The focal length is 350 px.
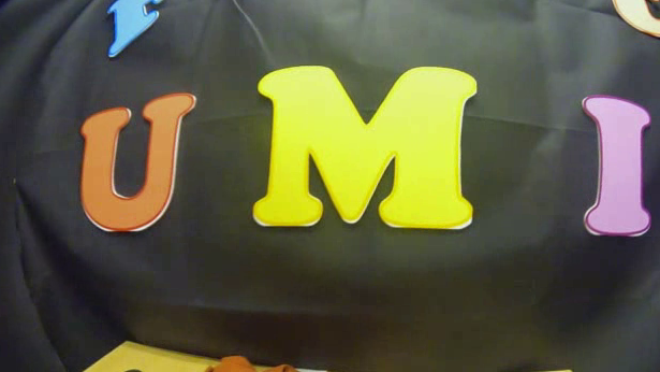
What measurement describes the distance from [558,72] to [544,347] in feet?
2.164

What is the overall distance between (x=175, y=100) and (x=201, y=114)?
9.0cm

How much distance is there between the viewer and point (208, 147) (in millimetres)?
672

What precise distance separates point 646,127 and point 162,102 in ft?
3.408

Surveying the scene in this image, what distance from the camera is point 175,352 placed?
0.723 m

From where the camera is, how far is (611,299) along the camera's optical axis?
19.72 inches

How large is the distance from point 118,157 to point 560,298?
1.039 metres

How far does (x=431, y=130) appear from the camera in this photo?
1.929 ft

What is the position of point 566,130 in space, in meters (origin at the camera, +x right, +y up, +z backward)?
(0.431, 0.150, -0.541)

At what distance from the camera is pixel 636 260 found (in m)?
0.489

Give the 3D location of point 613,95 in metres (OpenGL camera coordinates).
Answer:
(0.555, 0.269, -0.521)

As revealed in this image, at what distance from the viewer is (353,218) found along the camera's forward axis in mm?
610

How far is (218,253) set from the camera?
2.181ft

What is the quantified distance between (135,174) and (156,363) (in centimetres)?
49.4

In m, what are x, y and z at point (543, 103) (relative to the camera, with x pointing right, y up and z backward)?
(0.385, 0.205, -0.553)

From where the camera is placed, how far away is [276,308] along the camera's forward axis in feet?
2.134

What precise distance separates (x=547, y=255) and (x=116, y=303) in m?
1.030

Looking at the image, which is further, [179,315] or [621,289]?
[179,315]

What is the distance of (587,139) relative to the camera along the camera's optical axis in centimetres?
53.2
